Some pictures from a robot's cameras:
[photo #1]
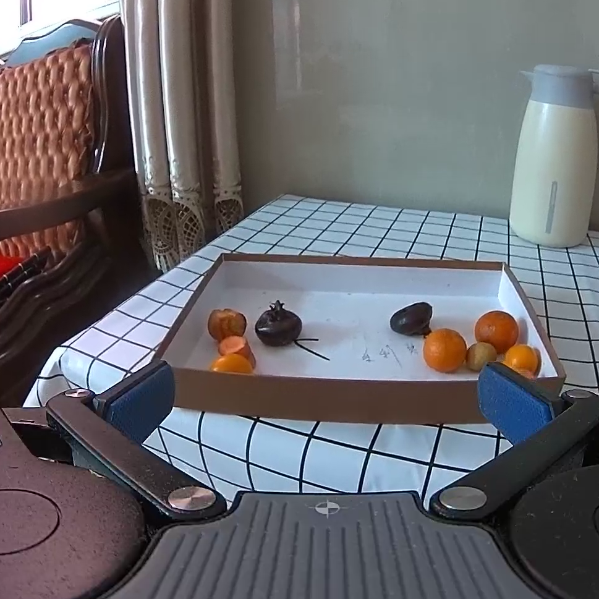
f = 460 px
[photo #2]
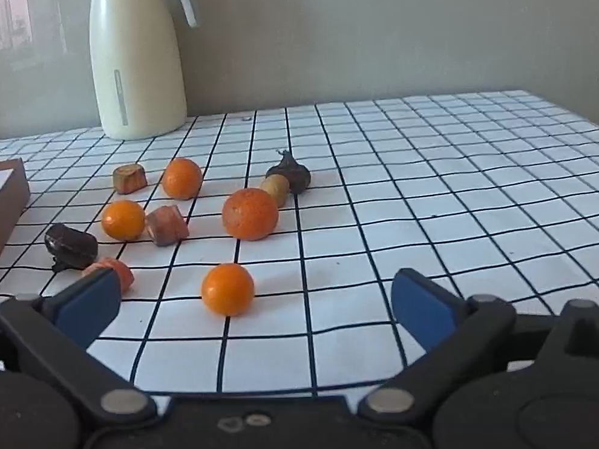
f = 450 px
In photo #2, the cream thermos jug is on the left.
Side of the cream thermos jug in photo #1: right.
